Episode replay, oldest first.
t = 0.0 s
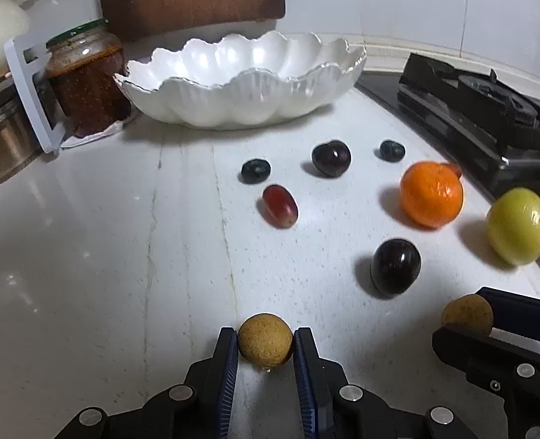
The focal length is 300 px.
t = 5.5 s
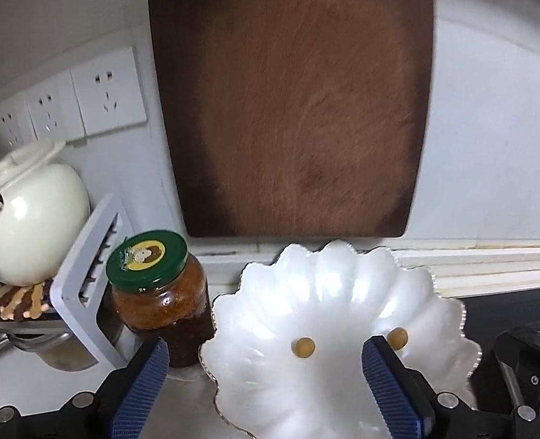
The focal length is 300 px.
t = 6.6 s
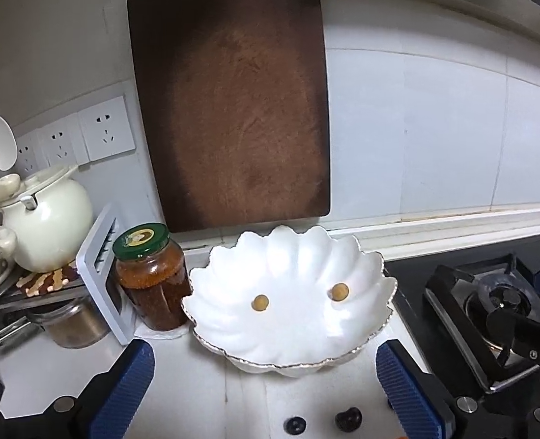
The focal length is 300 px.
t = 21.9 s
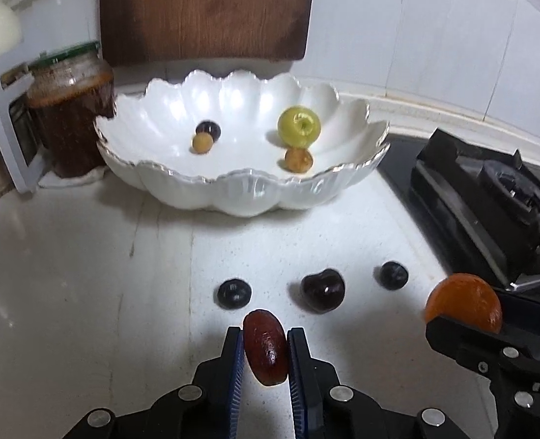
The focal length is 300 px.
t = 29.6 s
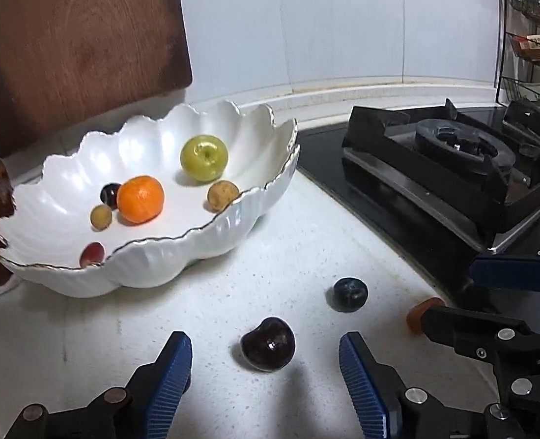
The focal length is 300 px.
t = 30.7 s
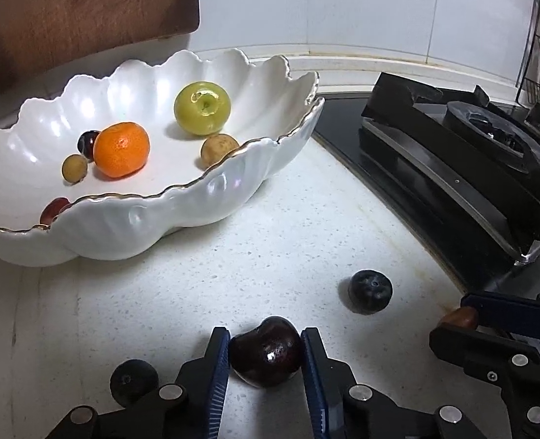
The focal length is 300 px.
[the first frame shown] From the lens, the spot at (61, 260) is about 17.6 centimeters away.
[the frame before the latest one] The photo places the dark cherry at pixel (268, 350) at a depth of 14.2 centimeters.
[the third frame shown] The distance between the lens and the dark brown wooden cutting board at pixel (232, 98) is 39.7 centimeters.
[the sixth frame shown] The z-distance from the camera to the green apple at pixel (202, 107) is 22.8 centimeters.
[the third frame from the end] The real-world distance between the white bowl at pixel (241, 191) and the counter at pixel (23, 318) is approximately 18.8 centimeters.
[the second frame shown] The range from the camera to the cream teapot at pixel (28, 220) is 22.3 centimeters.
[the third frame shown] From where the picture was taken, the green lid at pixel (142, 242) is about 36.8 centimeters away.
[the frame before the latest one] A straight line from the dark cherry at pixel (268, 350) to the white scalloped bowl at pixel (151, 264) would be 7.6 centimeters long.
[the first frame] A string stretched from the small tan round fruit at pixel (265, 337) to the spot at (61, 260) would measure 16.3 centimeters.
